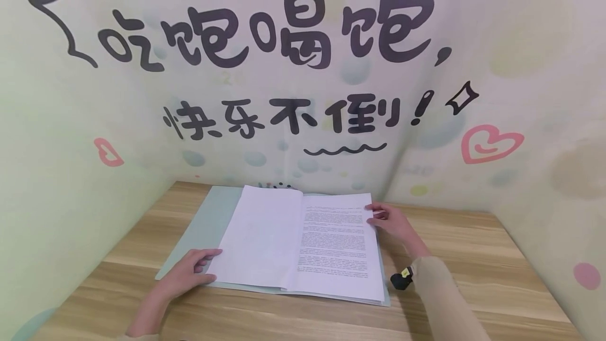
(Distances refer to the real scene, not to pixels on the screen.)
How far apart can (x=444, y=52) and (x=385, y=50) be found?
0.10 meters

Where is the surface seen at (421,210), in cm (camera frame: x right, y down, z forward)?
(35.7, 13.4, 68.5)

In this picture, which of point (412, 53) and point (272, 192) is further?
point (272, 192)

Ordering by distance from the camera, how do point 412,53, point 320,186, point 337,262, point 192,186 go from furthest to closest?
point 192,186
point 320,186
point 337,262
point 412,53

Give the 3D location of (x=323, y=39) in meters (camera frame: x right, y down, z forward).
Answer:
(0.035, -0.257, 0.401)

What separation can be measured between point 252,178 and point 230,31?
42.3cm

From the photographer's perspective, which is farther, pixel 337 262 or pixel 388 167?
pixel 388 167

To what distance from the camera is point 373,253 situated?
1.719ft

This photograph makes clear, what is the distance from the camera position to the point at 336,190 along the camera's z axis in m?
0.68

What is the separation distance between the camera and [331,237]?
1.857 ft

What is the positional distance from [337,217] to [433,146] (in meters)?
0.32

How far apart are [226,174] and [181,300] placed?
364 mm

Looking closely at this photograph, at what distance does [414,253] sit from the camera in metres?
0.48

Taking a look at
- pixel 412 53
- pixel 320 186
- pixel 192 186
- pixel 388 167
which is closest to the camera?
pixel 412 53

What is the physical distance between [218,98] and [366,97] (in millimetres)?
322

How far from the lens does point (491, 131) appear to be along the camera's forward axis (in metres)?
0.51

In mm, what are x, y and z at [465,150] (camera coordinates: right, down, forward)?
(396, -54, 555)

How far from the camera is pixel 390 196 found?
682 mm

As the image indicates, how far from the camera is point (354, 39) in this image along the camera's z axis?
0.40 m

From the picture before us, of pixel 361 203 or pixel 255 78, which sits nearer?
pixel 255 78

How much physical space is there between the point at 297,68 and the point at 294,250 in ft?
1.45

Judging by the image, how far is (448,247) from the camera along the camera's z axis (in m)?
0.56

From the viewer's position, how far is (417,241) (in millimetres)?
489
